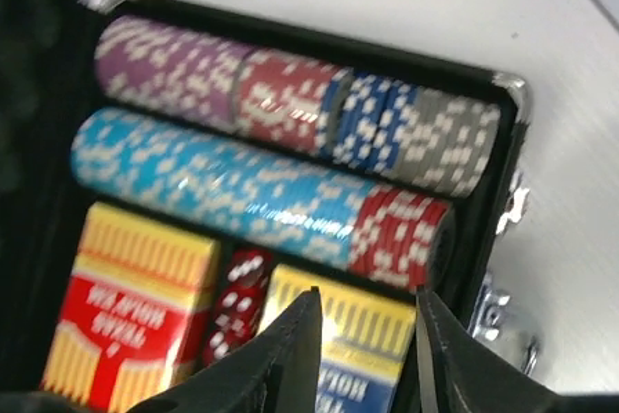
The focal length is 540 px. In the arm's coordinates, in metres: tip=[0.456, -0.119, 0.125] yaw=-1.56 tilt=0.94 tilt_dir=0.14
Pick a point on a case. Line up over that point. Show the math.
Case: at (22, 29)
Where the gripper would land: (421, 288)
Gap right in the picture ~ -0.163 m
Gap up in the picture ~ 0.115 m
Picture right, in the arm's axes = (cos(yaw), sin(yaw)) = (cos(-1.56), sin(-1.56)) = (0.011, -1.000)
Picture up, in the arm's axes = (-sin(yaw), cos(yaw)) = (1.000, 0.011)
Move = gap right * picture right + gap up * picture up = -0.163 * (0.011, -1.000) + 0.115 * (1.000, 0.011) = (0.113, 0.164) m
Target = tip + move = (0.456, -0.119) + (0.113, 0.164) = (0.569, 0.045) m
Distance to move = sqrt(0.113**2 + 0.164**2) = 0.199 m
Lined up before the move (within 0.02 m)? 0.199 >= 0.02, so no
